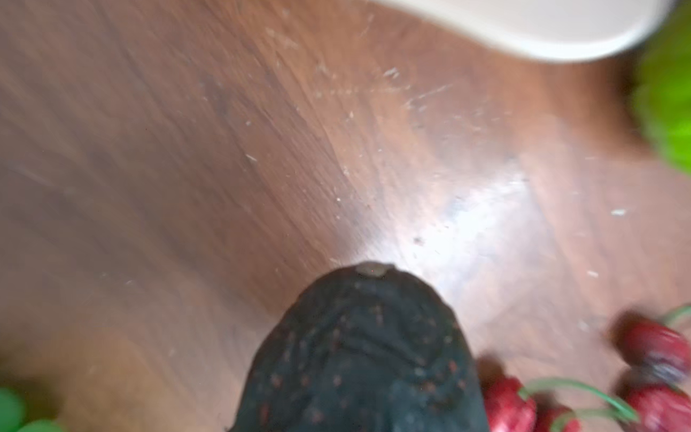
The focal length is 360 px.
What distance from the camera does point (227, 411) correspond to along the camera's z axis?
0.494 ft

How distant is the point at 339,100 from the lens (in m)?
0.13

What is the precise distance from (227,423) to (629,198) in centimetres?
19.9

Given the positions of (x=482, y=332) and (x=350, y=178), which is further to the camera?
(x=482, y=332)

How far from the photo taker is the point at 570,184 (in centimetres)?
15.0

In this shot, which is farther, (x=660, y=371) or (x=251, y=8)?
(x=660, y=371)

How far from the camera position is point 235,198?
0.430 feet

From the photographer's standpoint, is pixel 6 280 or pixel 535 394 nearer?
pixel 6 280

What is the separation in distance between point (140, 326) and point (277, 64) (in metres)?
0.10

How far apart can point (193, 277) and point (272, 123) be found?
0.198 ft

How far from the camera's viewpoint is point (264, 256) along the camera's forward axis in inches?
5.41

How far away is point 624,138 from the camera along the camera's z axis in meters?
0.15

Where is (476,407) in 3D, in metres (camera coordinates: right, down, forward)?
(0.027, 0.036, 0.071)

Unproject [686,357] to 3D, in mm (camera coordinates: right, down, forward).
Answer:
(158, 61, 158)

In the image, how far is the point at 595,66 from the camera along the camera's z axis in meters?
0.14

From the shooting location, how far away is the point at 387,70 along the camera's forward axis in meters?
0.13

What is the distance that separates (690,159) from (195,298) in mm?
183
